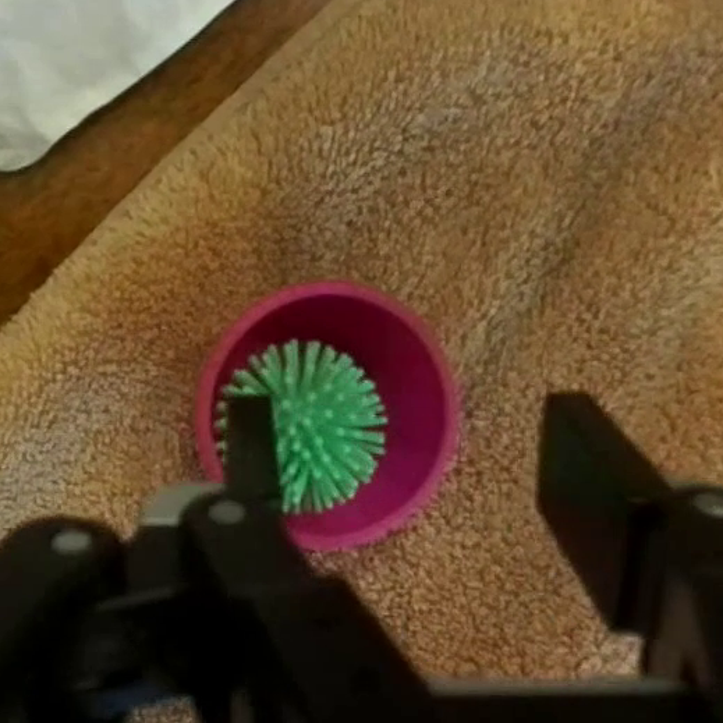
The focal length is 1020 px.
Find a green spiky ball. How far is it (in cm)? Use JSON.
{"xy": [330, 422], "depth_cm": 23.7}
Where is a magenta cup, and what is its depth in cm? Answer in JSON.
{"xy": [343, 314], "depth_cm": 23.1}
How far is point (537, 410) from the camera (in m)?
0.265
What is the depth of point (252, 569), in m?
0.112
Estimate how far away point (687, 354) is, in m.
0.269
